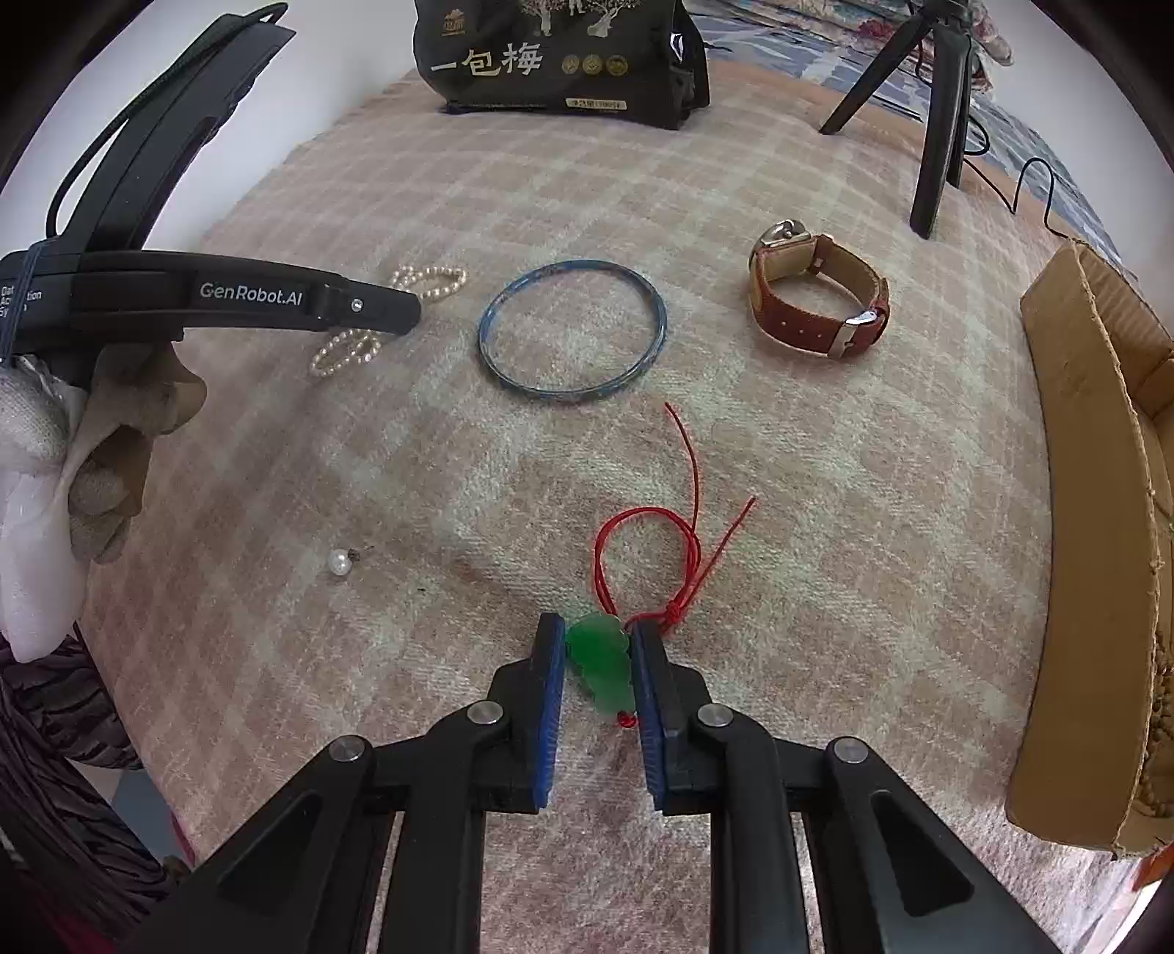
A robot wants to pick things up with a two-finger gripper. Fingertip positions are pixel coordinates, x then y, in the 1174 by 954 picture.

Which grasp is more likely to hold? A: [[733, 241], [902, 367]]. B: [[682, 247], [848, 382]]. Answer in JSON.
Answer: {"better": "A", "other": "slips"}

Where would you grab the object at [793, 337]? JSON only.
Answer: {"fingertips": [[723, 255], [904, 340]]}

